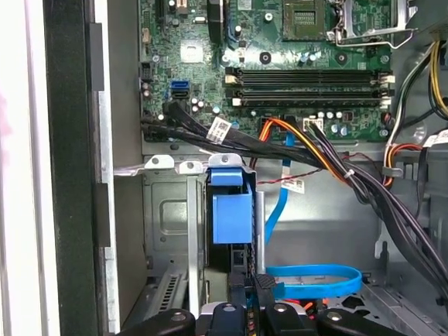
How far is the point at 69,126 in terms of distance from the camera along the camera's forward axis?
0.469ft

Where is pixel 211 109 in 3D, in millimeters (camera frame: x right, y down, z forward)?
(-12, -57, 297)

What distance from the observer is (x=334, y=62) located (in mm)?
299

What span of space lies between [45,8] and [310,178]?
265 mm

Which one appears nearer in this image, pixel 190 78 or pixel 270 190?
pixel 190 78

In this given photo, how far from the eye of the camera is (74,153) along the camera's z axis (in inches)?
5.67

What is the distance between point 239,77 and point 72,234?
0.666 feet

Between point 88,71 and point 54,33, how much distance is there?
2.2 cm

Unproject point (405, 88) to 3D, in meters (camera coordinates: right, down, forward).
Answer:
(0.178, -0.078, 0.296)

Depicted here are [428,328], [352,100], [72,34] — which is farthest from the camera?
[352,100]

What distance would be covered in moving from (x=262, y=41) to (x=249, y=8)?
3.4 cm

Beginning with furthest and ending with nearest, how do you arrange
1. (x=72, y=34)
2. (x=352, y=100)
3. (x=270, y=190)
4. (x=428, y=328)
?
1. (x=270, y=190)
2. (x=352, y=100)
3. (x=428, y=328)
4. (x=72, y=34)

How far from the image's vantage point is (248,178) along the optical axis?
0.560 ft

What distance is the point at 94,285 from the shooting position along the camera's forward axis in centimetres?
14.8

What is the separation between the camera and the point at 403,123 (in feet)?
0.97

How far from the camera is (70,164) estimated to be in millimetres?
144

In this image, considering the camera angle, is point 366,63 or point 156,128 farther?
point 366,63

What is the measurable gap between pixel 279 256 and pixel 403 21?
0.844ft

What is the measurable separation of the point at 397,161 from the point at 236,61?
17.9cm

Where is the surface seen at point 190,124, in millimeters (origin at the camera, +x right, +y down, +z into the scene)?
(-27, -34, 242)

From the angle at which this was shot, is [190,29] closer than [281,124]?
No

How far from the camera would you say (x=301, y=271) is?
8.33 inches

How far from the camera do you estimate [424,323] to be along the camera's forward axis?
241 mm
